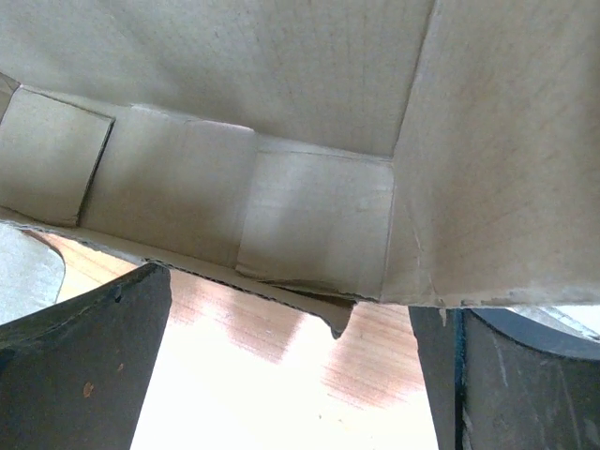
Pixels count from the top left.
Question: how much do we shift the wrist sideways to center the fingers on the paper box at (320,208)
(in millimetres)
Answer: Something like 13mm to the right.

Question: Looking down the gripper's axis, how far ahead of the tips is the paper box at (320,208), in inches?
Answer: Roughly 1.1in.

